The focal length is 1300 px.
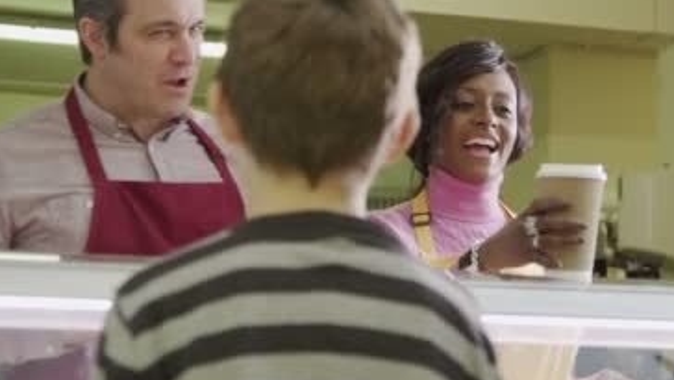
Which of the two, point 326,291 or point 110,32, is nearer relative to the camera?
point 326,291

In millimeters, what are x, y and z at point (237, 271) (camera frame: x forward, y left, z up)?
(1025, 78, -64)

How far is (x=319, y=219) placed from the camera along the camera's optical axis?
1054mm

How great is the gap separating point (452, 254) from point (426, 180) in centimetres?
20

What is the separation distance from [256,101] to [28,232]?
1249 mm

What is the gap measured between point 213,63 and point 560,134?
247 centimetres

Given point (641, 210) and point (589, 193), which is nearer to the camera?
point (589, 193)

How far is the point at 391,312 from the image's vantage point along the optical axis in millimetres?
1032

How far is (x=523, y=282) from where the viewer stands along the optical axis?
1.55 m

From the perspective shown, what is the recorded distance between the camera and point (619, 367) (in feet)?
5.56

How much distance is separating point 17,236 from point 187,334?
1.27m

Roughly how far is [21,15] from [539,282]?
250 inches

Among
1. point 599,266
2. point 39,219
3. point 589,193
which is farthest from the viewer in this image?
point 599,266

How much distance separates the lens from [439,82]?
8.72 feet

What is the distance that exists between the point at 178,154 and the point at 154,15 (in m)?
0.25

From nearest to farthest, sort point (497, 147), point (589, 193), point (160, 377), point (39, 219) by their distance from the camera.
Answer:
point (160, 377), point (589, 193), point (39, 219), point (497, 147)

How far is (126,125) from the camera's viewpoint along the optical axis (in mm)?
2323

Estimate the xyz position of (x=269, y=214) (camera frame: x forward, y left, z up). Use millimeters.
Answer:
(1069, 55, -20)

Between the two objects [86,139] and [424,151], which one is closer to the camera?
[86,139]

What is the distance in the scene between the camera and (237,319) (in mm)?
1014

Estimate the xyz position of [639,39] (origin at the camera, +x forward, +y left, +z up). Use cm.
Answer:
(729, -172, 85)

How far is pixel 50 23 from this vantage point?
7612 mm

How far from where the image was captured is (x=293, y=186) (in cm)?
107
